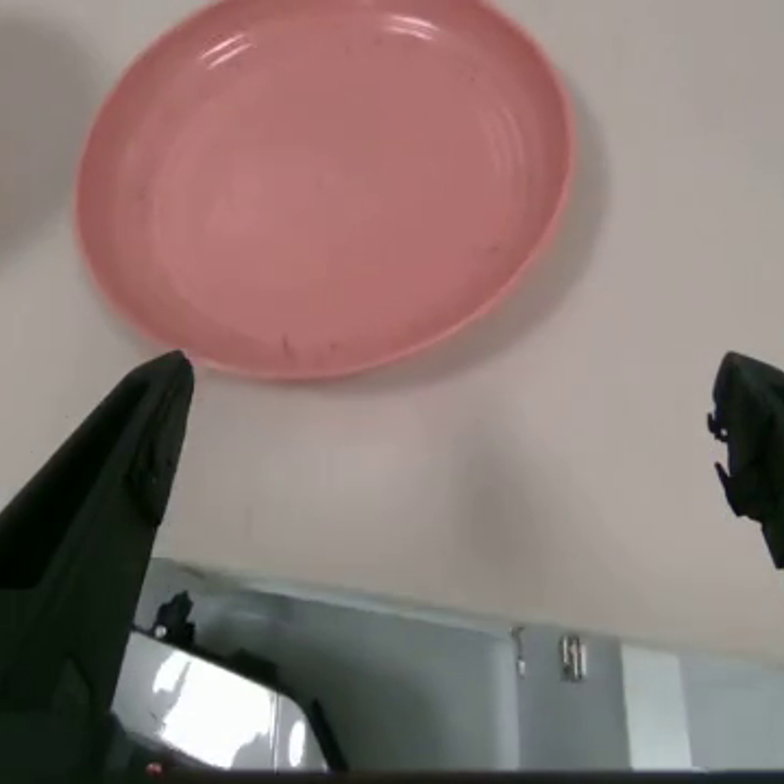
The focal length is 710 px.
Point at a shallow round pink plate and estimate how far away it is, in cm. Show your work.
Position in the image: (329, 162)
Edge pixels: (79, 189), (567, 189)
Apparent size = 567 - 79 = 488 px
Real size ≈ 16.7 cm
Distance = focal length · real size / apparent size = 710 · 16.7 / 488 = 24.3 cm
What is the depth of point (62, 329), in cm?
24.0
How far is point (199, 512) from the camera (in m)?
0.21
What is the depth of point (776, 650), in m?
0.18
